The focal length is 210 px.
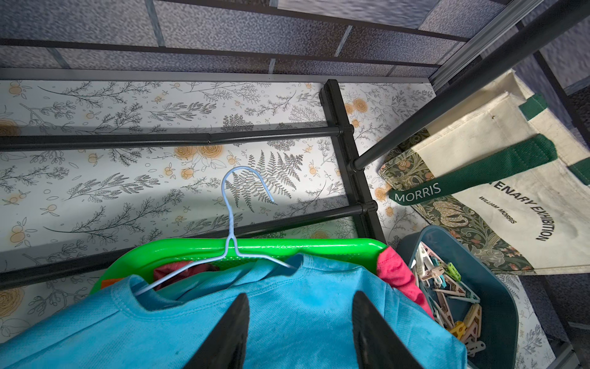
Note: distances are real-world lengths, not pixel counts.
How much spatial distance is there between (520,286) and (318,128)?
60.4cm

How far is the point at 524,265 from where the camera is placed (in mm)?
410

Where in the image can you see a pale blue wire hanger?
[231, 222]

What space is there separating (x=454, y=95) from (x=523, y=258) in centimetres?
39.4

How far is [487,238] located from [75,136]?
0.713m

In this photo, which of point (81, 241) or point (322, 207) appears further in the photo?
point (322, 207)

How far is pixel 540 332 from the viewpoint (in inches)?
18.73

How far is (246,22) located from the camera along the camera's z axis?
36.7cm

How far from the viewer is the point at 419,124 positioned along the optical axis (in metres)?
0.274

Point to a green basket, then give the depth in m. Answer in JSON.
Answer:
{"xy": [287, 248], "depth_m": 0.258}

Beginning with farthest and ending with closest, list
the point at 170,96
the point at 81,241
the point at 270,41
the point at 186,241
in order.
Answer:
the point at 270,41 → the point at 170,96 → the point at 81,241 → the point at 186,241

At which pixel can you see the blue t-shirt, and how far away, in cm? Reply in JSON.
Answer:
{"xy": [191, 332], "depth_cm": 19.4}

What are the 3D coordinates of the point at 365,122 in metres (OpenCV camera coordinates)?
(0.162, -0.136, 0.500)

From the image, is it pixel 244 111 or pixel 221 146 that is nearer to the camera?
pixel 221 146

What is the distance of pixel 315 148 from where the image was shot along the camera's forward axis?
1.421 feet

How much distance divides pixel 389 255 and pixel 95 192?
0.427m

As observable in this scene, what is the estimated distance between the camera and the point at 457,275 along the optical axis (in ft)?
1.398

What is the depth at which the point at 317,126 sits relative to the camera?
45.3cm

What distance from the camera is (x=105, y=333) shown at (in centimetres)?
16.5

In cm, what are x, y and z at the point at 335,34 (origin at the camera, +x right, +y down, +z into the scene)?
(7.9, -29.6, 44.2)
